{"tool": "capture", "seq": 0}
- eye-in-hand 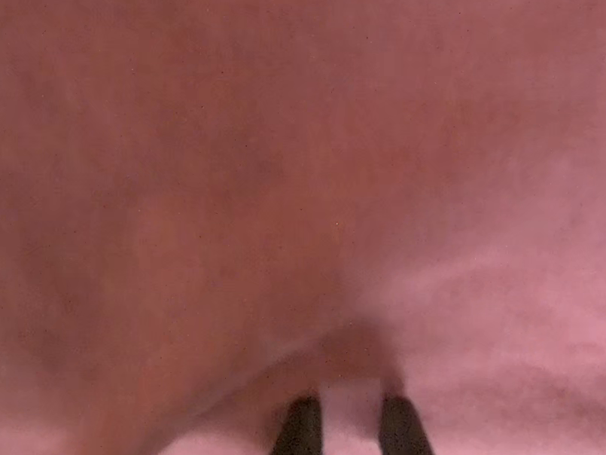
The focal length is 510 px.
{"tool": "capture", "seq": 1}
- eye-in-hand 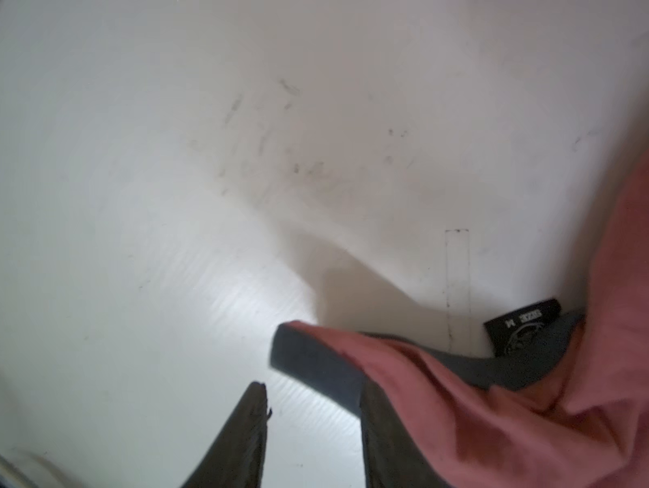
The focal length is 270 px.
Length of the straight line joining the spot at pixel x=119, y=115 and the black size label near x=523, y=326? 25.4 cm
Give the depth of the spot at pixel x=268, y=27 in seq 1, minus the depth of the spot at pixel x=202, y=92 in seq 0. 7.3 cm
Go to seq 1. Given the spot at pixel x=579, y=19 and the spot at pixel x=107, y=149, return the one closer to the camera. the spot at pixel x=579, y=19
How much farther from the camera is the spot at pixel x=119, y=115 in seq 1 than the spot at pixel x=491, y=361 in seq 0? 5.4 cm
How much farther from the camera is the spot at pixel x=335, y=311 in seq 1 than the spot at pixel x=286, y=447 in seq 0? 7.5 cm
